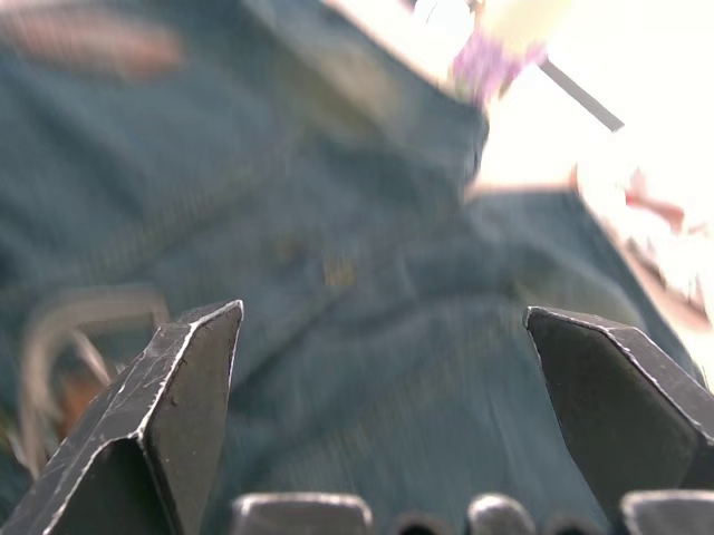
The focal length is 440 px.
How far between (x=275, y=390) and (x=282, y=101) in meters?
0.200

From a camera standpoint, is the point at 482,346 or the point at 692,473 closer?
the point at 692,473

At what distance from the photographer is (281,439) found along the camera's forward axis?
6.53 inches

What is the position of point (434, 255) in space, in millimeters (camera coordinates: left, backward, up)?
(-47, -267, 7)

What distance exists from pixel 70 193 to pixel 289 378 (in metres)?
0.126

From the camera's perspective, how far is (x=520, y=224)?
33.5 cm

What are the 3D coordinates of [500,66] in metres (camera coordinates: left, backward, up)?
(-0.134, -0.406, 0.189)

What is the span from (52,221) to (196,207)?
60 millimetres

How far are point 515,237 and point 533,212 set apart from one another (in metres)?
0.073

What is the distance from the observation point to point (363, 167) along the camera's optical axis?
28.9 centimetres

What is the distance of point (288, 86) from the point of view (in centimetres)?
30.3

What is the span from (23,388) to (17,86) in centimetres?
15.2

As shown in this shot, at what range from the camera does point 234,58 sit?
0.293 metres

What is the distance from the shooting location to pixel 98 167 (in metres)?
0.204

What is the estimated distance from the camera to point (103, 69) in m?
0.237

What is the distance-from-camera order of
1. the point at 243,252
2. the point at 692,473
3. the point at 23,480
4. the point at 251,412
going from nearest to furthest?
the point at 692,473
the point at 23,480
the point at 251,412
the point at 243,252

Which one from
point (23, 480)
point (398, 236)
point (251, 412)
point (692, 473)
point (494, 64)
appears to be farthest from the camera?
point (494, 64)

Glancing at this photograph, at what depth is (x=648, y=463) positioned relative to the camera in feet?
0.215

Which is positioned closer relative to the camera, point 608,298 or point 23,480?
point 23,480

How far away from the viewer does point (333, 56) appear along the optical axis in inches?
13.91

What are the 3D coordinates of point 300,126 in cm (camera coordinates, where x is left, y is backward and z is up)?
(3.7, -28.9, 9.3)

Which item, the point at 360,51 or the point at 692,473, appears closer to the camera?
the point at 692,473

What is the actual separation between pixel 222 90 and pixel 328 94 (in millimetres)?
79
